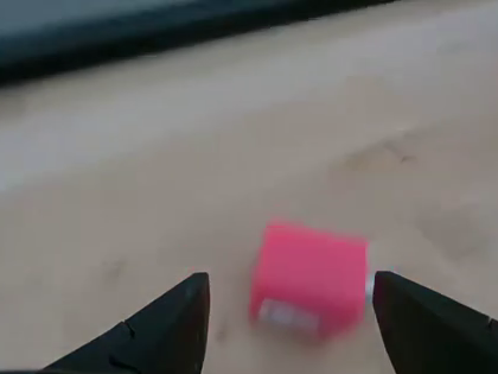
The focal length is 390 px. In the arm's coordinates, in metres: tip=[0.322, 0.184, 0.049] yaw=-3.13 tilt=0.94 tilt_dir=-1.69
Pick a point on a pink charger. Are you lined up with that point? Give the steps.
Pink charger: pixel (311, 273)
Where the gripper would land if lowered vertically: (256, 341)
Gap right in the picture ≈ 0.014 m
Gap up in the picture ≈ 0.015 m
Picture right, in the arm's axes = (cos(yaw), sin(yaw)) = (cos(-3.13), sin(-3.13)) = (-1.000, -0.012)
Picture up, in the arm's axes = (-sin(yaw), cos(yaw)) = (0.012, -1.000)
Move = gap right × picture right + gap up × picture up = 0.014 × (-1.000, -0.012) + 0.015 × (0.012, -1.000) = (-0.014, -0.015) m
New position = tip + move = (0.322, 0.184) + (-0.014, -0.015) = (0.308, 0.169) m
Distance to move = √((-0.014)² + (-0.015)²) = 0.021 m
Lined up (within 0.02 m)? 0.021 ≥ 0.02, so no
